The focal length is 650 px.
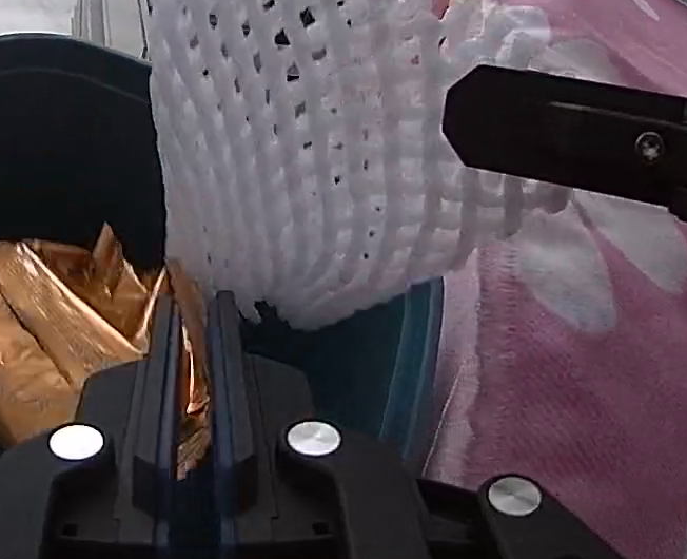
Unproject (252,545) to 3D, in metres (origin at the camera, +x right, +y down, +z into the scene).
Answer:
(-0.009, 0.031, 0.069)

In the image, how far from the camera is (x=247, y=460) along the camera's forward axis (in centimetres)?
7.9

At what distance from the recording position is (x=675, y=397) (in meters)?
0.179

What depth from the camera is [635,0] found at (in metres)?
0.355

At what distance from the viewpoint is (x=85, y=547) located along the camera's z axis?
0.064 metres

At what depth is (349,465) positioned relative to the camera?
7.7 centimetres

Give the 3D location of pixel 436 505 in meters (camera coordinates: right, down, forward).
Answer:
(0.013, 0.030, 0.082)

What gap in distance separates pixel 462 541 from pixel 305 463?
2.2 centimetres

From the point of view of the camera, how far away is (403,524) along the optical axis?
0.225 ft

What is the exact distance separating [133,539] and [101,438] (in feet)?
0.051

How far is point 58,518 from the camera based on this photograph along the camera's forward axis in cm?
6.5

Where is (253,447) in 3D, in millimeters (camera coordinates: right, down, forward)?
(-11, 22, 81)

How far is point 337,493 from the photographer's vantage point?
7.3cm

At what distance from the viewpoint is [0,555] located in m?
0.055
